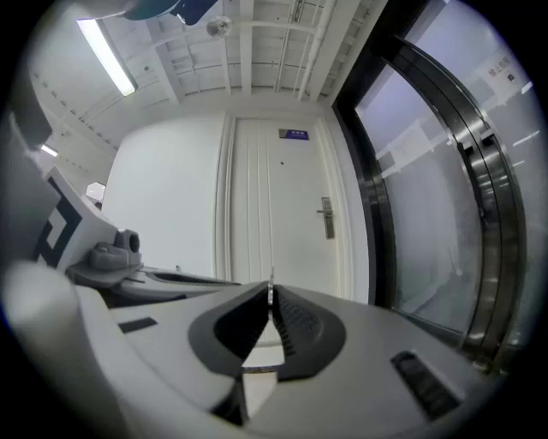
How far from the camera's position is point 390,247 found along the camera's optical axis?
0.795 metres

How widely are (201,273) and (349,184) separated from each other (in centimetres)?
133.5

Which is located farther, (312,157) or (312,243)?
(312,157)

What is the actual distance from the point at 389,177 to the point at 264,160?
1024 mm

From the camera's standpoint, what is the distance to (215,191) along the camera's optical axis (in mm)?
859

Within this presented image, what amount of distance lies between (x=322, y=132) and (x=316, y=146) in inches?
7.17

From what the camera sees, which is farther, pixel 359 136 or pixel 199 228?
pixel 359 136

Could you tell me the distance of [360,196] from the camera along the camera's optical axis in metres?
0.992

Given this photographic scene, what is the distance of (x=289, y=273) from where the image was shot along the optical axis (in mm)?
849

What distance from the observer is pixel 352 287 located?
0.811 m

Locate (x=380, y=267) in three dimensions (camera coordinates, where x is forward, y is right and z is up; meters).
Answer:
(0.814, 0.851, -0.399)

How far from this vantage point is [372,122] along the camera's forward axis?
831mm

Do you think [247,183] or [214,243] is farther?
[247,183]

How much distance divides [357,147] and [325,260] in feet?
3.521

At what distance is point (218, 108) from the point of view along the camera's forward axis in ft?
3.422

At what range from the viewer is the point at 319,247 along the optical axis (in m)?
0.907

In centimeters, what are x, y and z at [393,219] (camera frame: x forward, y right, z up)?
(78.7, 92.9, -1.0)

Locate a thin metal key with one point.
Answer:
(271, 279)
